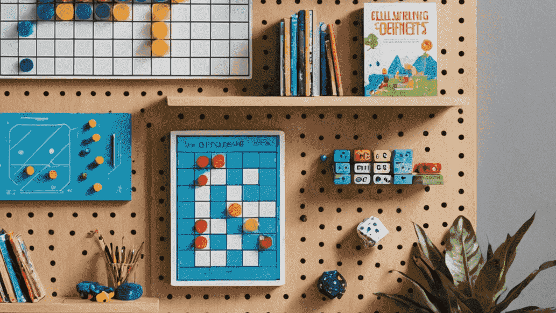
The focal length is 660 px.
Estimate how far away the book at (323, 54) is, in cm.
166.6
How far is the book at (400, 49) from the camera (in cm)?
171.3
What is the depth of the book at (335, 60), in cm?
163.8
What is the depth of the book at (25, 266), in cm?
161.8
